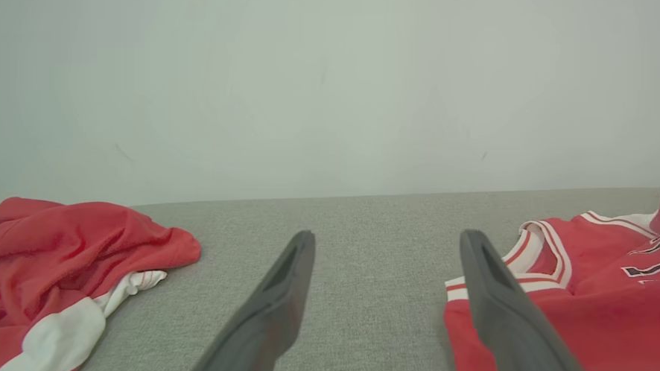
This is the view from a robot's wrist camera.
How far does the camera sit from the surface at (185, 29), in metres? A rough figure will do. Approximately 0.57 m.
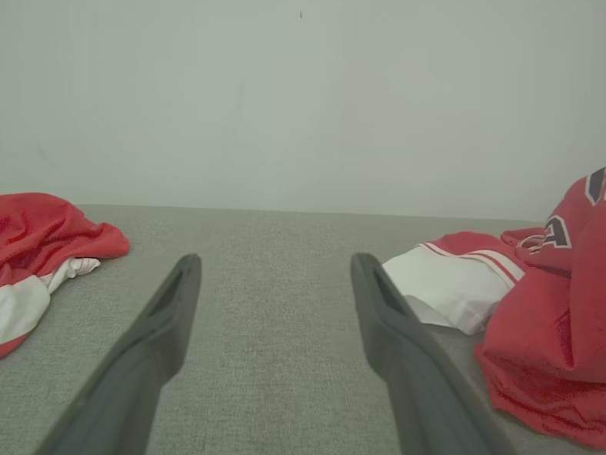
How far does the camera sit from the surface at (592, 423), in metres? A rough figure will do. Approximately 0.22 m.
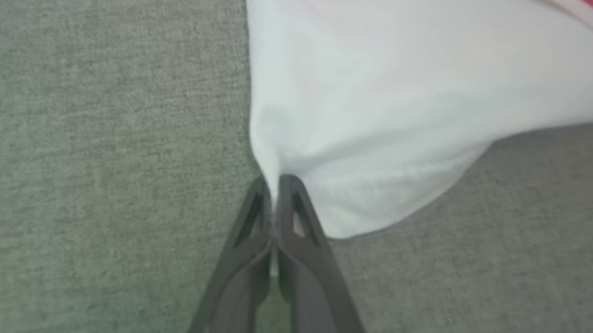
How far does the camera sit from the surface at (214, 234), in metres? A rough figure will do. Approximately 0.10 m.
